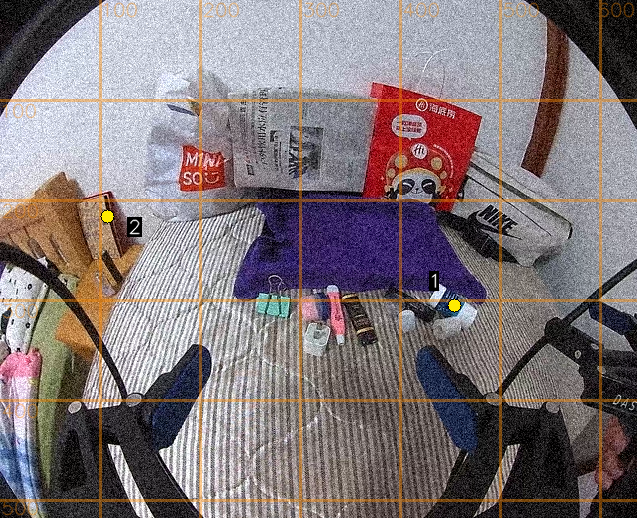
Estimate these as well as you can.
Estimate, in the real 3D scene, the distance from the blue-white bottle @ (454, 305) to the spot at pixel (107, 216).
Approx. 867 mm
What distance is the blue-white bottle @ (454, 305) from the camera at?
Approx. 301 mm
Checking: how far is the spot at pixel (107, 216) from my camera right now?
Approx. 516 mm
